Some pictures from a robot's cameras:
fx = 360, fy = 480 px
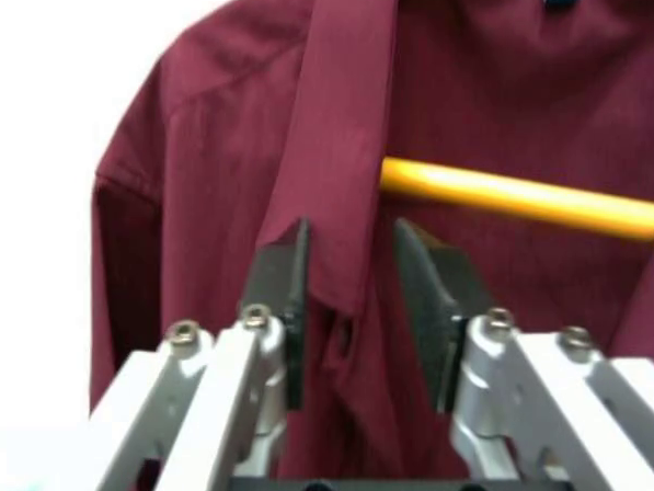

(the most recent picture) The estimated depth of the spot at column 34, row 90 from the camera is eighteen inches.
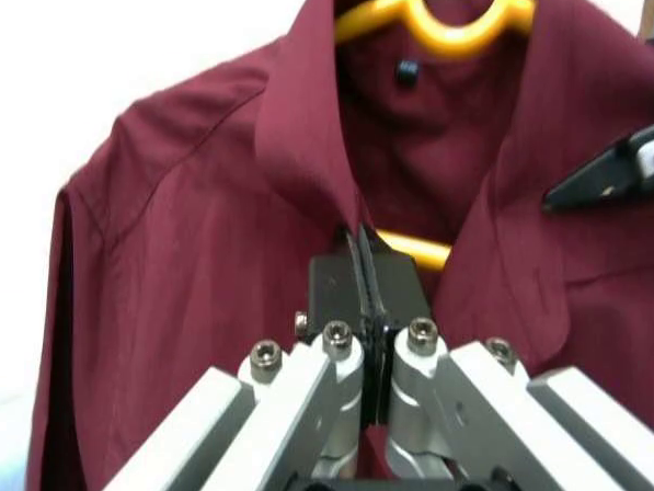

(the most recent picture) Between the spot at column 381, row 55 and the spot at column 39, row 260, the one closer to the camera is the spot at column 381, row 55.
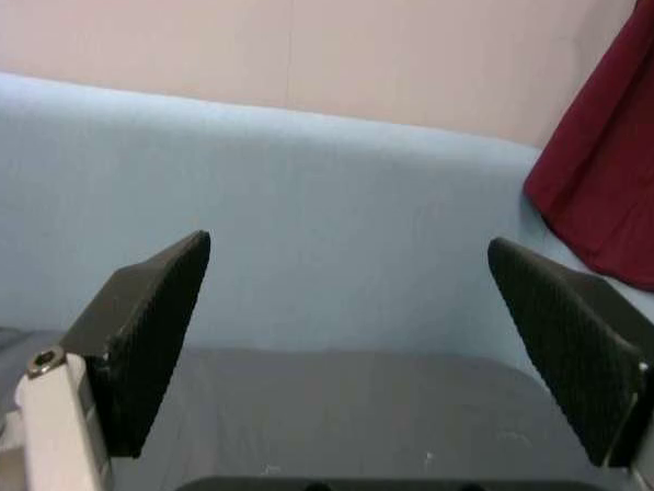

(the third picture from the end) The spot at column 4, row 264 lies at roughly eighteen inches from the camera.
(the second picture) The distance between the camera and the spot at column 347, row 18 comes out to eight inches.
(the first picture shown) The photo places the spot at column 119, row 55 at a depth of twenty inches.
